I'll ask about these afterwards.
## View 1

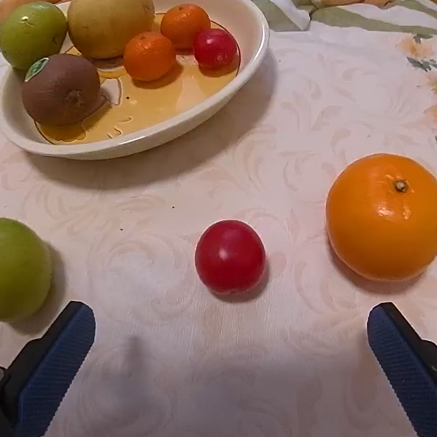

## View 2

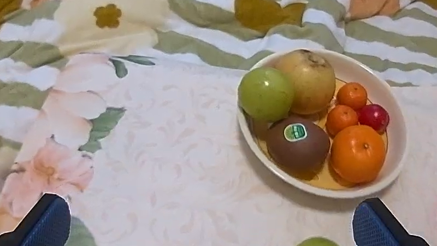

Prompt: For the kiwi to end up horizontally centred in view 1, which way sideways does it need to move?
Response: right

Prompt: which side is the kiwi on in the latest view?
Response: right

